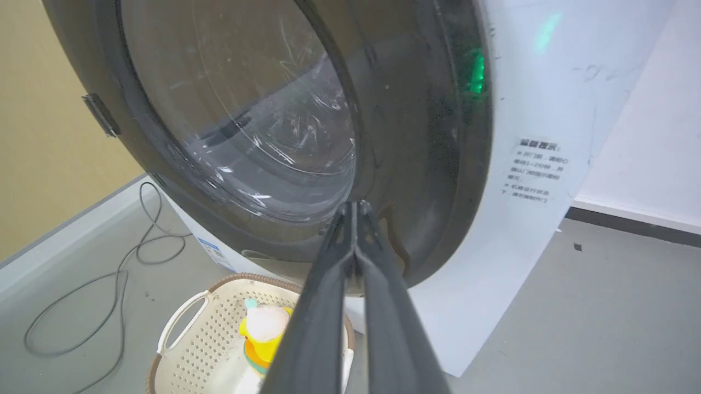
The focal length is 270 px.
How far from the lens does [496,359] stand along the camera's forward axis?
0.503m

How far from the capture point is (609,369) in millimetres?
468

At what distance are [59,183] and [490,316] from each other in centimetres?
117.6

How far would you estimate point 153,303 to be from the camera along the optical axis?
0.666 meters

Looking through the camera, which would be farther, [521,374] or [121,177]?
[121,177]

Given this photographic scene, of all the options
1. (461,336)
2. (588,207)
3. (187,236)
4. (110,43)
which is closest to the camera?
(110,43)

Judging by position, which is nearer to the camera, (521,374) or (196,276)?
(521,374)

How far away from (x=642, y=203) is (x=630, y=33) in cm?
77.5

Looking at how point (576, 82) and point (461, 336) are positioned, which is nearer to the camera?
point (576, 82)

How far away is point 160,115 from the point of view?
35.9cm

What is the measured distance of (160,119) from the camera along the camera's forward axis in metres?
0.364

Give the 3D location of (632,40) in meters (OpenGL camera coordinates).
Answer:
(0.135, 0.074, -0.119)

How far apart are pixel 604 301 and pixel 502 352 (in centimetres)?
27.4

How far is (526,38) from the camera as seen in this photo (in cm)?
13.9

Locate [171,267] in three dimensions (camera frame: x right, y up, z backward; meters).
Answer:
(-0.506, -0.206, -0.744)

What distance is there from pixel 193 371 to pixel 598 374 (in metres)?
0.742

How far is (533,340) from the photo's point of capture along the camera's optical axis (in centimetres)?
52.3

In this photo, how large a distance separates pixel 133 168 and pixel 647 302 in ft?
5.024

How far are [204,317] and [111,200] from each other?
2.461ft

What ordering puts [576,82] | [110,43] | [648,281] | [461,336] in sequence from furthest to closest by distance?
[648,281] > [461,336] > [110,43] > [576,82]

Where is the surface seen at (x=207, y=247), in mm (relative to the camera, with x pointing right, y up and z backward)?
(-334, -123, -623)

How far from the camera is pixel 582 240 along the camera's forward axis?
0.676m

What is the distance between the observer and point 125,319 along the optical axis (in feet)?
2.086
